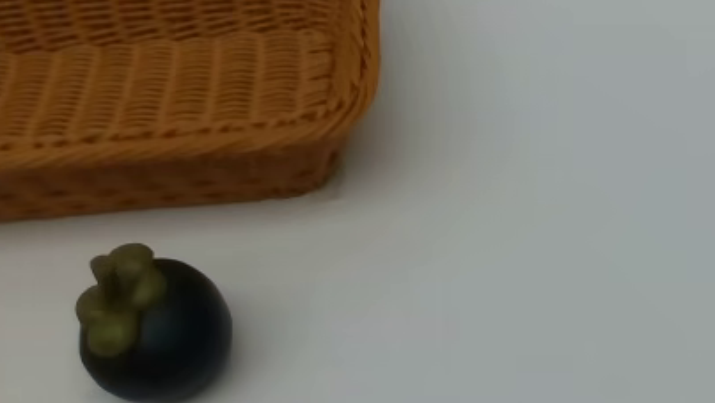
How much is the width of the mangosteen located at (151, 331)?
roughly 6.6 cm
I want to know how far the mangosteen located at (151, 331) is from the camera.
roughly 44.2 cm
